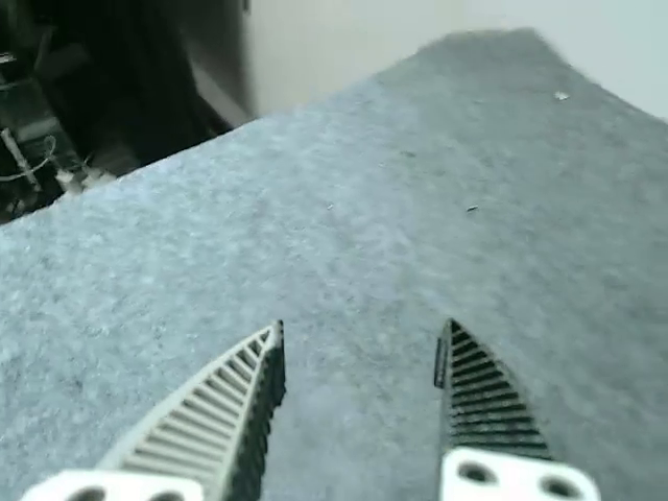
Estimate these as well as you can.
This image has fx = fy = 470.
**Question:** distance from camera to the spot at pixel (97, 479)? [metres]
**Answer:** 0.07 m

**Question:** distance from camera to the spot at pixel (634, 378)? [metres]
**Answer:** 0.27 m

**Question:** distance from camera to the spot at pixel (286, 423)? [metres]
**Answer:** 0.25 m

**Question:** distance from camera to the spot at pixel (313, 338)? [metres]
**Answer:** 0.28 m

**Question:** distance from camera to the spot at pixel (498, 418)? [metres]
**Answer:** 0.09 m

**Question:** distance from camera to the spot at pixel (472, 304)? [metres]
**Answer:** 0.29 m

